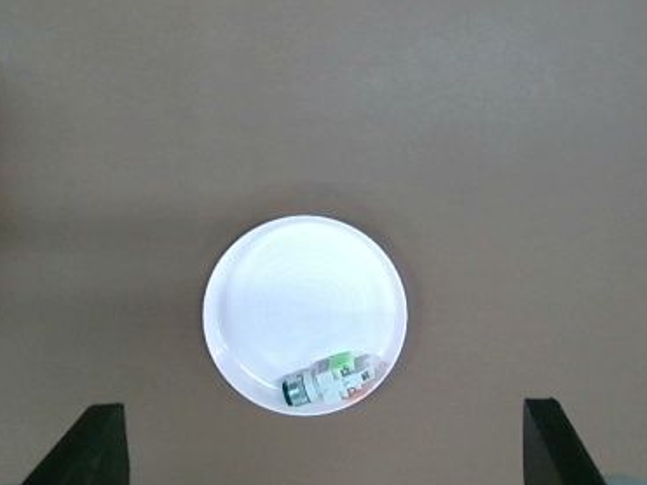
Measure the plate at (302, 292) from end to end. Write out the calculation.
Actual size ~ 18.3 cm
Endpoints: (204, 315), (405, 315)
Apparent size = 405 - 204 = 201 px
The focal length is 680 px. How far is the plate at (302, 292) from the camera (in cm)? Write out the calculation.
Depth = focal length * actual size / apparent size = 680 * 18.3 / 201 = 61.9 cm
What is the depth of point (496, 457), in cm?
64.5
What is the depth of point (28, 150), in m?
0.61
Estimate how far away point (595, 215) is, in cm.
63.2
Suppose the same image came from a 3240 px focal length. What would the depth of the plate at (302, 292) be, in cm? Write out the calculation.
Depth = focal length * actual size / apparent size = 3240 * 18.3 / 201 = 295.0 cm
